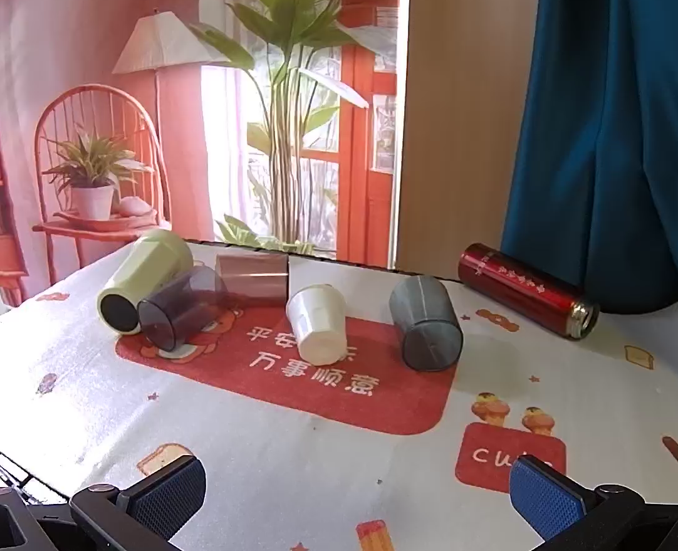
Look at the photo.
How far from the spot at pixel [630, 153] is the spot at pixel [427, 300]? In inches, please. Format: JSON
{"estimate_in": 11.6}

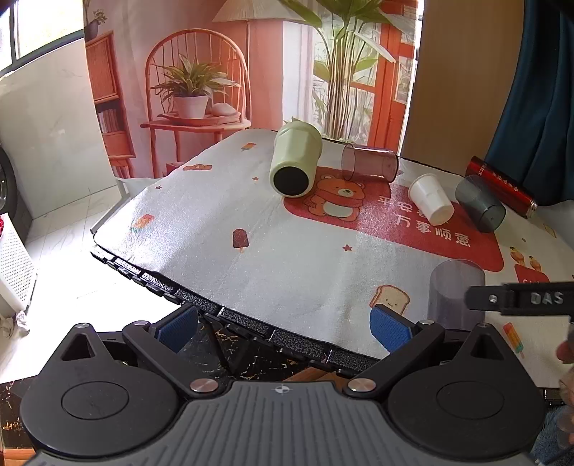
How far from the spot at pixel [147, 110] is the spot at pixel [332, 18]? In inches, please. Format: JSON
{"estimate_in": 28.9}

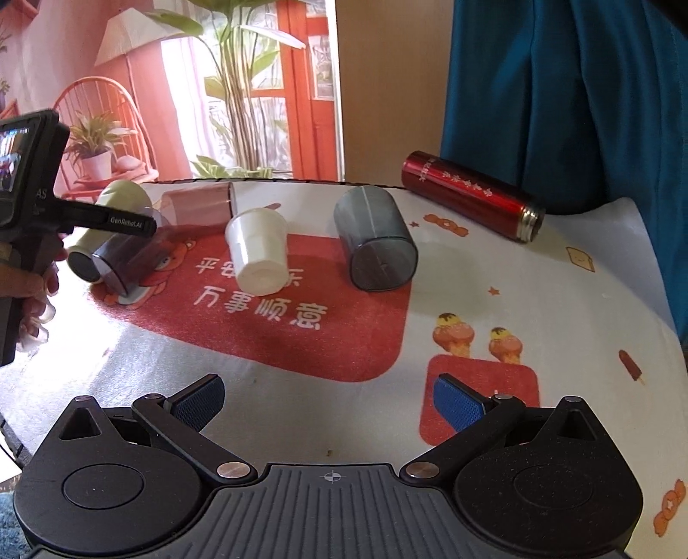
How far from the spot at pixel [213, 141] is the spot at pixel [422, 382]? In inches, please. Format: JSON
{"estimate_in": 28.0}

